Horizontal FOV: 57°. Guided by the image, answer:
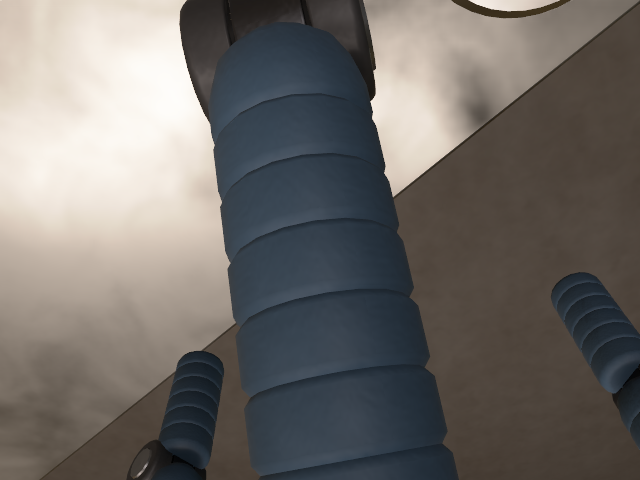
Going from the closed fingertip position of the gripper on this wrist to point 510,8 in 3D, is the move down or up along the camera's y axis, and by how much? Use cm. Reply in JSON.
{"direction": "up", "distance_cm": 7.9}

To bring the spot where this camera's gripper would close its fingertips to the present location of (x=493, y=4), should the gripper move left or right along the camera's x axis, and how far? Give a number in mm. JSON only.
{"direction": "right", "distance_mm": 47}

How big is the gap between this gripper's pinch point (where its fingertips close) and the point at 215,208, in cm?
9.5

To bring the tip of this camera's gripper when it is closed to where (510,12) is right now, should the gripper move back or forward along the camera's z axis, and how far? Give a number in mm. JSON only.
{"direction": "forward", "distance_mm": 29}

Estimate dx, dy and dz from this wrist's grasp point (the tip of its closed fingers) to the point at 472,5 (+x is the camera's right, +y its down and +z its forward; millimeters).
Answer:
(41, -80, 28)

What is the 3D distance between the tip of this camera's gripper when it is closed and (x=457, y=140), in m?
0.086

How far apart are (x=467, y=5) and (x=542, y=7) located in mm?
26

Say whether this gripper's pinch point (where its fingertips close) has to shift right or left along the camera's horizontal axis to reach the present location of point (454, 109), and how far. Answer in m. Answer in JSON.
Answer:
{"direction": "right", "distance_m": 0.041}

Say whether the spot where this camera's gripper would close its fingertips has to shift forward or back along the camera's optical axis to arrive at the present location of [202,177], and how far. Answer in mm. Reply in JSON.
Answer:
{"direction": "forward", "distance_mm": 68}

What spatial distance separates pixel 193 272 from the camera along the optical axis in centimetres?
27.0

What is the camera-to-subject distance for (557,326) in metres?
1.439

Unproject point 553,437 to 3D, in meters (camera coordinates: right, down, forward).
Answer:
(0.657, 0.556, 1.668)

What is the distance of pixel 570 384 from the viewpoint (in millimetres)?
1553

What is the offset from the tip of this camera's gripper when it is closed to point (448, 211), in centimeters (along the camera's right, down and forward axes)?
(25.9, -6.0, 107.4)

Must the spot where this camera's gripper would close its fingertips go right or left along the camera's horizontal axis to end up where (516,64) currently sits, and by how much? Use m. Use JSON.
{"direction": "right", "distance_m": 0.062}

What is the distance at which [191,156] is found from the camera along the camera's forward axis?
238mm

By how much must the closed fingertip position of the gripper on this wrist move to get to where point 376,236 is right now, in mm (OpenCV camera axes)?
(-7, 0, -128)

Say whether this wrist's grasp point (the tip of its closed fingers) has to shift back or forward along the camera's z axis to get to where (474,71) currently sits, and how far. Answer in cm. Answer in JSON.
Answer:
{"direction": "forward", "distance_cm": 4.8}
